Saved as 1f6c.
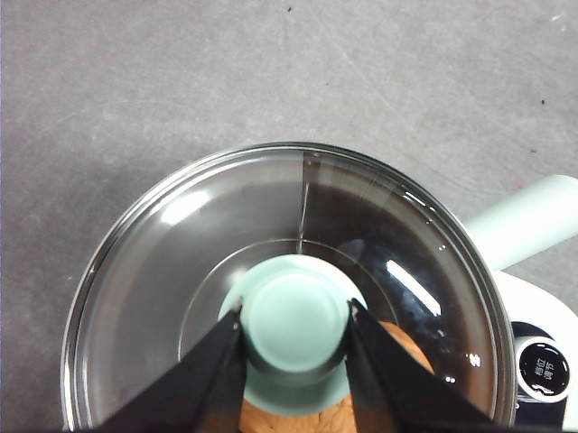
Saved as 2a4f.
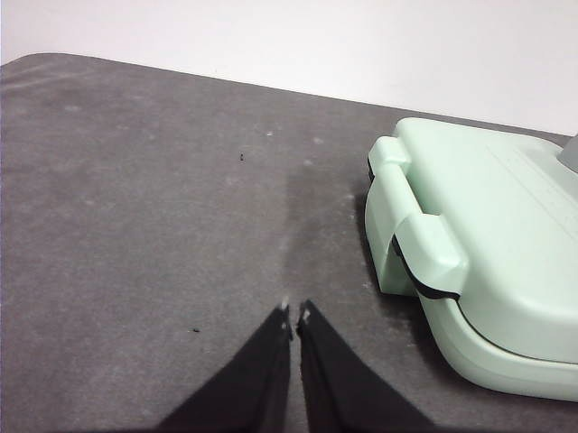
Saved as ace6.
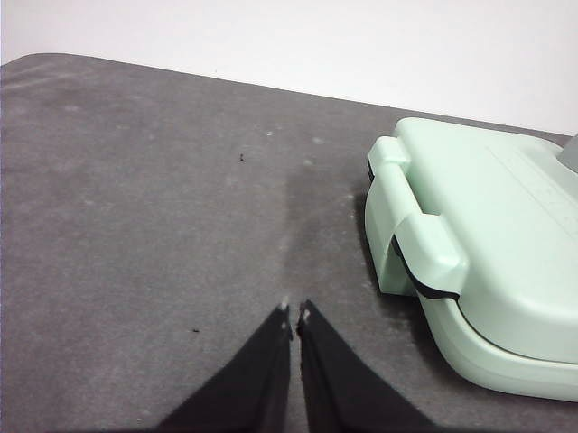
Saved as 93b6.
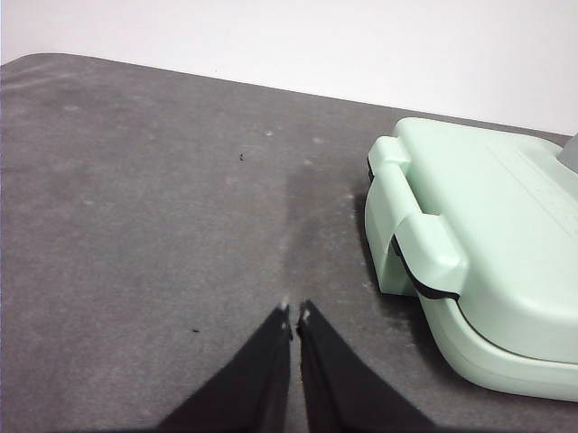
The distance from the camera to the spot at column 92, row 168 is 38.3 cm.
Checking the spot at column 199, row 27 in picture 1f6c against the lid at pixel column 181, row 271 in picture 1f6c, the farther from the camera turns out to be the spot at column 199, row 27 in picture 1f6c.
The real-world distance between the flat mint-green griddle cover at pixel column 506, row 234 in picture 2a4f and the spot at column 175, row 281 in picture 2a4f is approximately 21.1 cm.
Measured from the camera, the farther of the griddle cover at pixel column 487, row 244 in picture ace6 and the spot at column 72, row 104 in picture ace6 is the spot at column 72, row 104 in picture ace6.
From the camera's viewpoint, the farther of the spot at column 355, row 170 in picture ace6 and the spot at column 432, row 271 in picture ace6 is the spot at column 355, row 170 in picture ace6.
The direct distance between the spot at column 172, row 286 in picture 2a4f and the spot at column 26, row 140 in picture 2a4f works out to 25.5 cm.
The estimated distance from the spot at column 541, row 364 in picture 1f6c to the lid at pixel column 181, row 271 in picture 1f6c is 19.1 cm.
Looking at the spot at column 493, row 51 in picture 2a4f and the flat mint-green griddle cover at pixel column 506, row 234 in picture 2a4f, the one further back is the spot at column 493, row 51 in picture 2a4f.
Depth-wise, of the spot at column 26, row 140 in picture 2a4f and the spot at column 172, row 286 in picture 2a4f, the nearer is the spot at column 172, row 286 in picture 2a4f.
